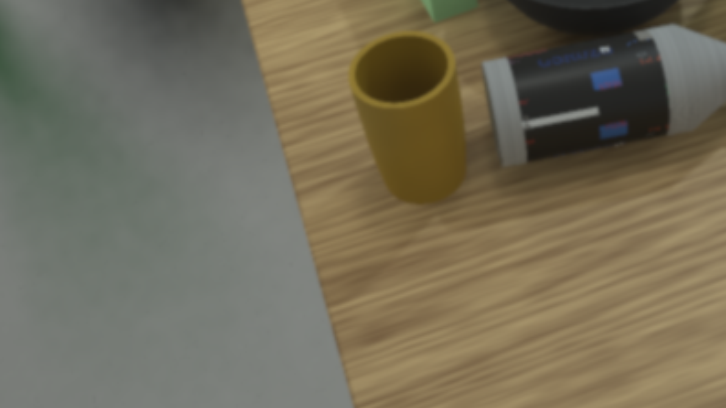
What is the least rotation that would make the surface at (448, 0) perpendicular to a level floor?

About 0°.

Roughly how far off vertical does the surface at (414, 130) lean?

About 1°.

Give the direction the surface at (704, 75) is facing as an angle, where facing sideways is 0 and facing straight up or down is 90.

About 37°.

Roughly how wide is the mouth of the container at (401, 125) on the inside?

About 53 millimeters.

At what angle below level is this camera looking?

About 51°.

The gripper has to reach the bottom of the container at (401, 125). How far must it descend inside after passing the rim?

About 85 millimeters.

